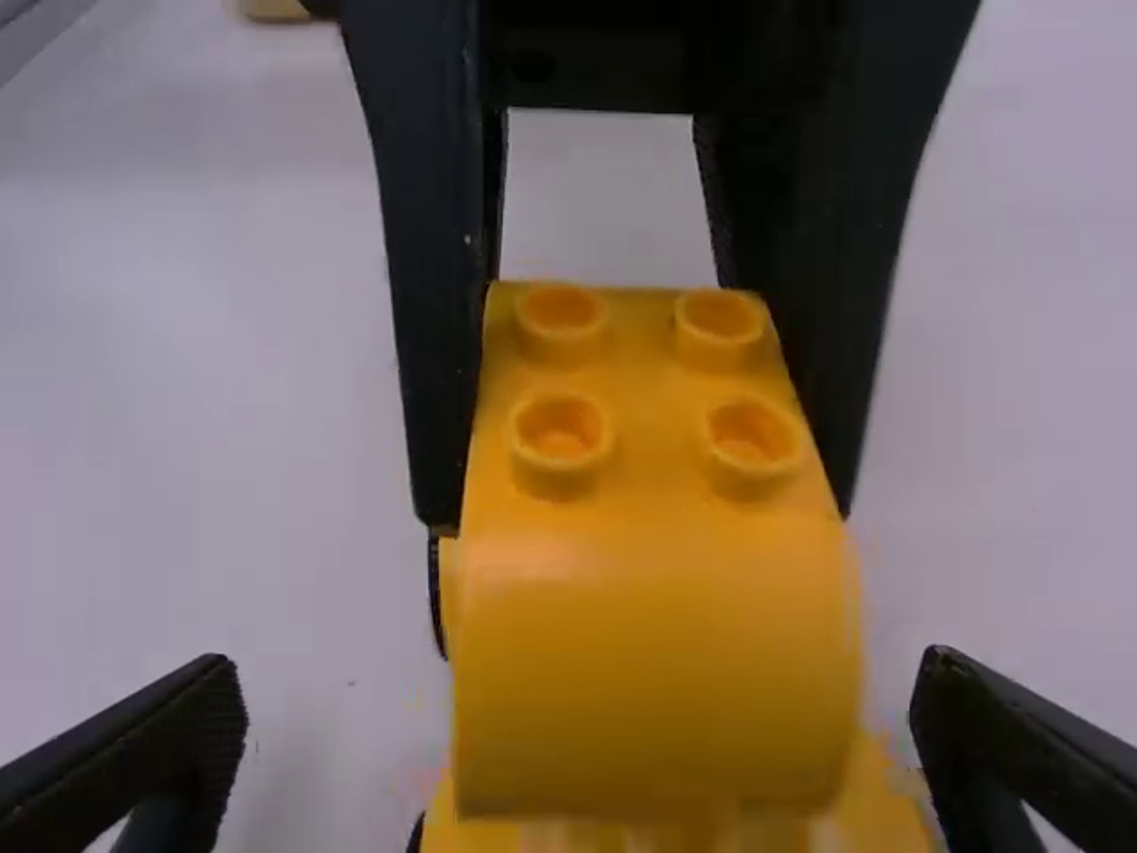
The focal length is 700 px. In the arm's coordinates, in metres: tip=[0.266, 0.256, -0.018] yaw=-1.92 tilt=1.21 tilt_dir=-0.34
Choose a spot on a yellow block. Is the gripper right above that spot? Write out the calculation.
Yellow block: at (649, 576)
Where the gripper would land: (575, 690)
Error right in the image ≈ 0.008 m
Error up in the image ≈ -0.011 m (measured in the arm's xy plane; from this camera angle, the point appears above the landing spot)
Image right, in the arm's axes = (cos(yaw), sin(yaw)) = (cos(-1.92), sin(-1.92)) = (-0.342, -0.940)
Image up, in the arm's axes = (-sin(yaw), cos(yaw)) = (0.940, -0.342)
Move = error right × image right + error up × image up = 0.008 × (-0.342, -0.940) + (-0.011) × (0.940, -0.342) = (-0.013, -0.004) m
Target = tip + move = (0.266, 0.256) + (-0.013, -0.004) = (0.253, 0.252) m
Distance to move = √((-0.013)² + (-0.004)²) = 0.014 m
Lined up (within 0.02 m)? 0.014 < 0.02, so yes
